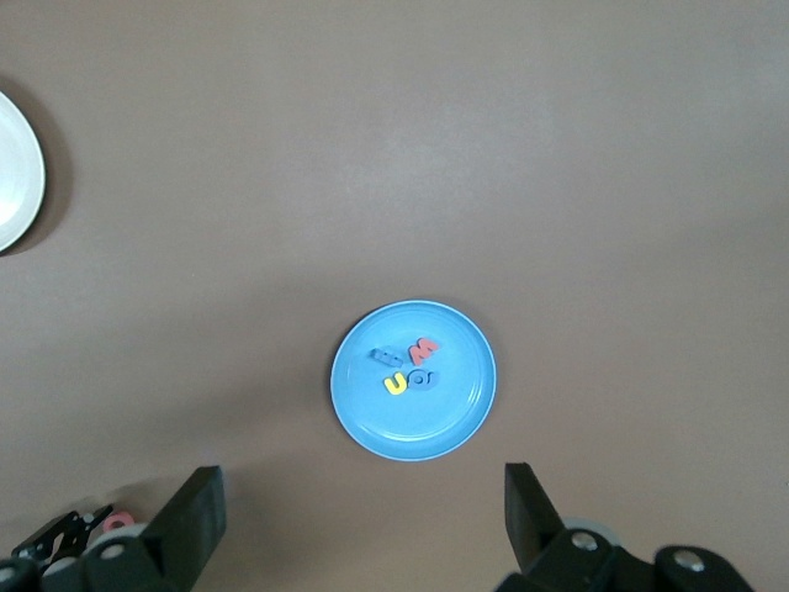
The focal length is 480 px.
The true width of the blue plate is 20 cm.
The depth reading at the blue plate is 58 cm.
